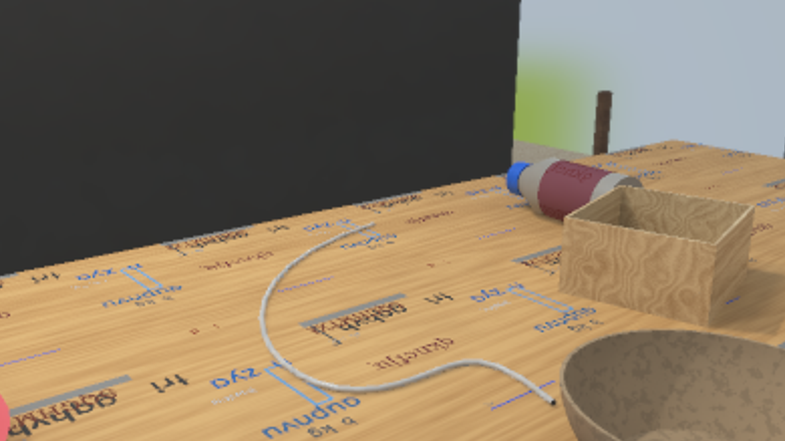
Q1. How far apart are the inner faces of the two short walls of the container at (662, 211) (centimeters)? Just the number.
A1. 10.3

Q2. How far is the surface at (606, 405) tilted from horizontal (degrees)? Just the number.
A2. 56

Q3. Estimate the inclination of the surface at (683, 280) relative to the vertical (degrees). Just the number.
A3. 0

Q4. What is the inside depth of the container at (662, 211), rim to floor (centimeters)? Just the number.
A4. 4.9

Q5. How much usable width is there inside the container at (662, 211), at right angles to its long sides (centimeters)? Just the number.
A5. 8.7

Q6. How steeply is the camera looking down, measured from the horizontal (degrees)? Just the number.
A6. 17

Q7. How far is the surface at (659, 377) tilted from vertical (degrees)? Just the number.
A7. 30

